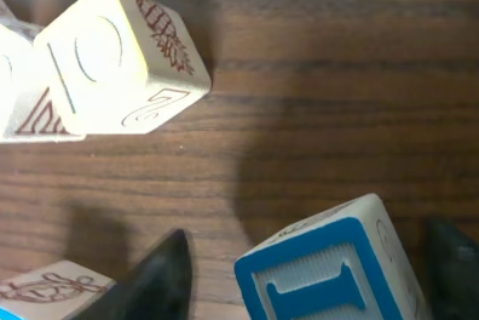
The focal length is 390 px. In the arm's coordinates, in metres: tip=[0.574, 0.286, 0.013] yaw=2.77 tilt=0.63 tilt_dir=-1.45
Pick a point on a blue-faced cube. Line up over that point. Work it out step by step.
Blue-faced cube: pixel (29, 302)
Going straight down, the gripper lands at: (295, 257)
Gap right in the image ≈ -0.075 m
Gap up in the image ≈ -0.017 m
Image right, in the arm's axes = (cos(yaw), sin(yaw)) = (cos(2.77), sin(2.77)) = (-0.932, 0.363)
Image up, in the arm's axes = (-sin(yaw), cos(yaw)) = (-0.363, -0.932)
Move = gap right × image right + gap up × image up = -0.075 × (-0.932, 0.363) + (-0.017) × (-0.363, -0.932) = (0.076, -0.011) m
New position = tip + move = (0.574, 0.286) + (0.076, -0.011) = (0.650, 0.275) m
Length of the move = √(0.076² + (-0.011)²) = 0.077 m
Lined up to begin with (within 0.02 m)? 0.077 ≥ 0.02, so no
